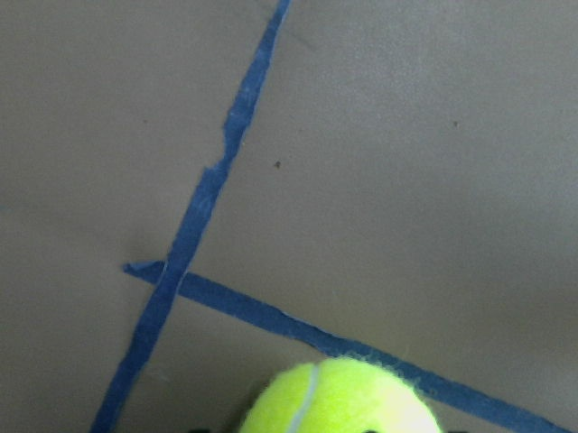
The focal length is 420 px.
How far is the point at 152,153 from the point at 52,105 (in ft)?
0.143

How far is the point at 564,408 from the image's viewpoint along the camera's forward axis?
0.169 metres

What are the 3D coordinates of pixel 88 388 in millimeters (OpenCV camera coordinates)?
(-79, 68, 163)

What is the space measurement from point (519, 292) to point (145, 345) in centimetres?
15.1

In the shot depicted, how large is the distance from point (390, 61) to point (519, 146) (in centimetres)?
6.3

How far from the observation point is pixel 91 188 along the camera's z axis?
0.540ft

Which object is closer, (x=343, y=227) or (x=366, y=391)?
(x=366, y=391)

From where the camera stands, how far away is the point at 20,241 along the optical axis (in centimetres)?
16.3

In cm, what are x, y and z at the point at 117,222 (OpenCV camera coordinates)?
(-6.8, 0.3, 16.5)

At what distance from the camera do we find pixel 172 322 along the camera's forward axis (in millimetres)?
164

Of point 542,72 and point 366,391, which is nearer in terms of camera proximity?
point 366,391

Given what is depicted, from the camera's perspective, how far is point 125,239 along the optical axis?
16.5cm

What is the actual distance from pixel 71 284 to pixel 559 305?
0.642ft

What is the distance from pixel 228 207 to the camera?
16.6 centimetres

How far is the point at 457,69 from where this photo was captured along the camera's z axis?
0.170m

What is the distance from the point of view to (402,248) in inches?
6.61

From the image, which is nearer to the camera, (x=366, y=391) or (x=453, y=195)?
(x=366, y=391)

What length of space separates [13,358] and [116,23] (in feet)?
0.453

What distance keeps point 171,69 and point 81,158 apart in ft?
0.163

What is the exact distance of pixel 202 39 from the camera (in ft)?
0.549

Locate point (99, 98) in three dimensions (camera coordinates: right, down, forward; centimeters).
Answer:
(-7.5, -4.6, 16.6)
